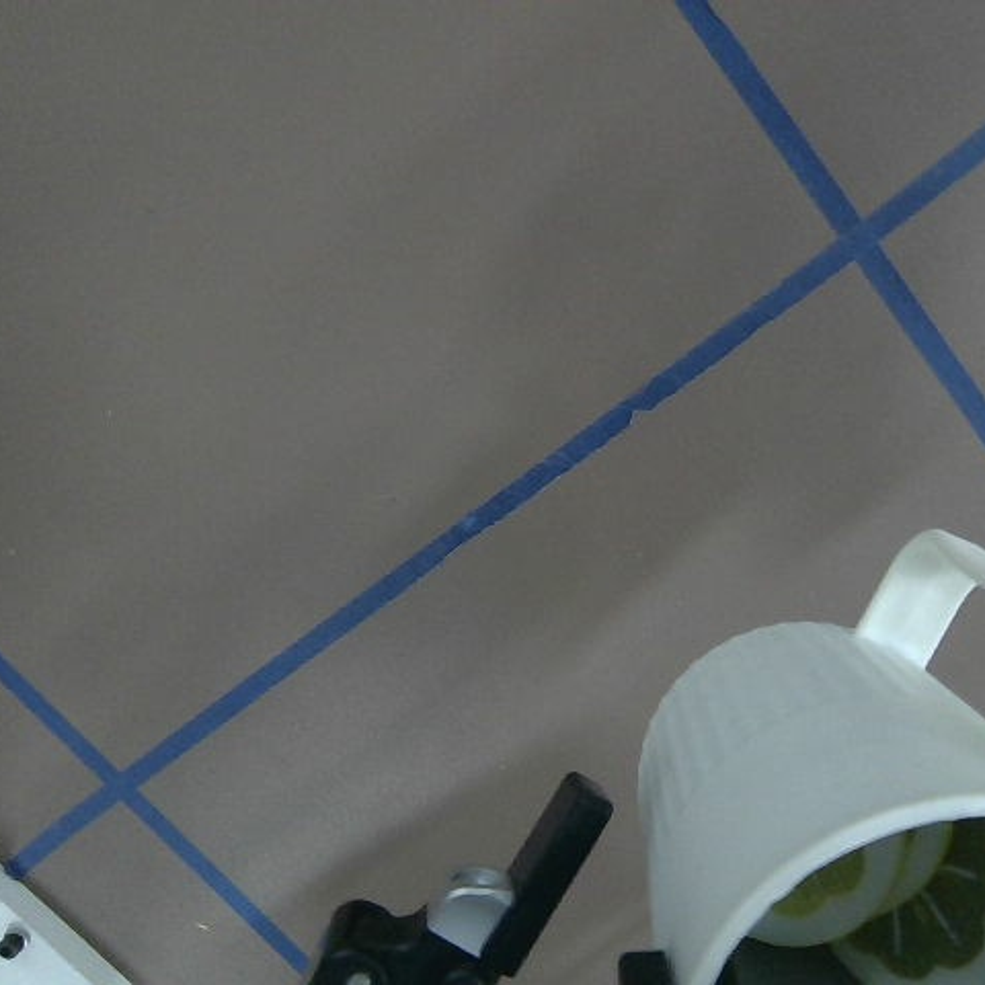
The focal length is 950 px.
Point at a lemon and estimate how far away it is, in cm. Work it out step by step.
Position in the image: (840, 893)
Edge pixels: (777, 943), (902, 850)
Apparent size = √((902 − 777)² + (943 − 850)²) = 156 px
Actual size ≈ 3.3 cm
Distance from the camera = focal length × actual size / apparent size = 950 × 3.3 / 156 = 20.1 cm
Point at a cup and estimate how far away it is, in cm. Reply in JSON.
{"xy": [807, 743], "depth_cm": 16.6}
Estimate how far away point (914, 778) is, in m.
0.15
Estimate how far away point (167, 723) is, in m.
0.42
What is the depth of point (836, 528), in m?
0.38
